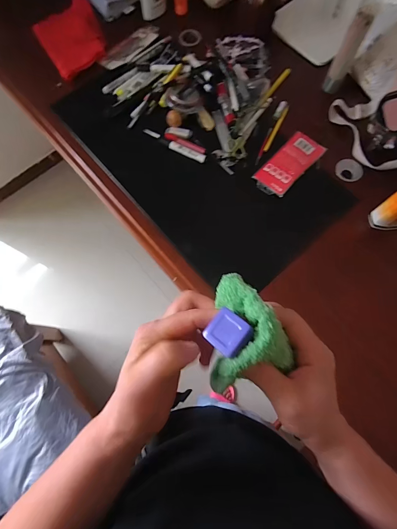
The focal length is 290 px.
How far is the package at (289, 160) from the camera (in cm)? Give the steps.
Opposite edges: (314, 141), (264, 191)
Real span across the line of sight ≈ 16.0 cm
Apparent span = √((314 − 264)² + (191 − 141)²) = 71 px
Distance = focal length × real span ÷ apparent span = 290 × 16.0 ÷ 71 = 65.4 cm
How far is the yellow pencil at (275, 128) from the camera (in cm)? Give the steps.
Opposite edges: (287, 105), (263, 152)
Real span across the line of sight ≈ 12.6 cm
Apparent span = √((287 − 263)² + (152 − 105)²) = 53 px
Distance = focal length × real span ÷ apparent span = 290 × 12.6 ÷ 53 = 68.9 cm
